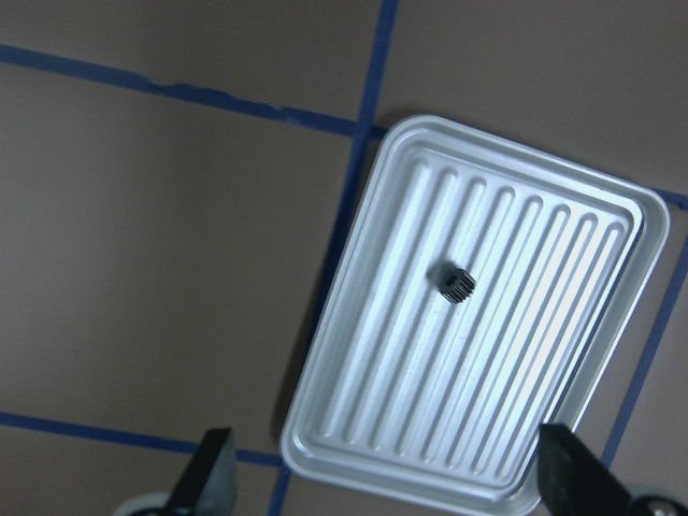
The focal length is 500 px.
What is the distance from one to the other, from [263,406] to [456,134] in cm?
22.3

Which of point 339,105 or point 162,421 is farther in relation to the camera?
point 162,421

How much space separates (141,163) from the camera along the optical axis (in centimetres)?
30.6

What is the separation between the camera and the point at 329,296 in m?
0.325

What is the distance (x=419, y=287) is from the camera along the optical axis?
33.3 centimetres

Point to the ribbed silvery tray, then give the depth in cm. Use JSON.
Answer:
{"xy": [356, 355], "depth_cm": 34.3}

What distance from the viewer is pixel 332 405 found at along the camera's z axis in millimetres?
351

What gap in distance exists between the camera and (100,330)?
330mm

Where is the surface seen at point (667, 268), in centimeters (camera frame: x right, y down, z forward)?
(22.0, 0.7, 34.2)

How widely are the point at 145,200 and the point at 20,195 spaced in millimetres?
75

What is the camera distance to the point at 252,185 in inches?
12.32

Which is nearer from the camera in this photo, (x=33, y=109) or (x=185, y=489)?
(x=185, y=489)

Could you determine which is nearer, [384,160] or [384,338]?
[384,160]

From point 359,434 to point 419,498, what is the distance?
0.221ft

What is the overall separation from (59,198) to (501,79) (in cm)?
28.2

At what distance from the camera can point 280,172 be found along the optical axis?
312 millimetres

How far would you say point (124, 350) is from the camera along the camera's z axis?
1.099 feet

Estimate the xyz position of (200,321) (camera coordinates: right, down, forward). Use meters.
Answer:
(-0.097, 0.043, 0.333)
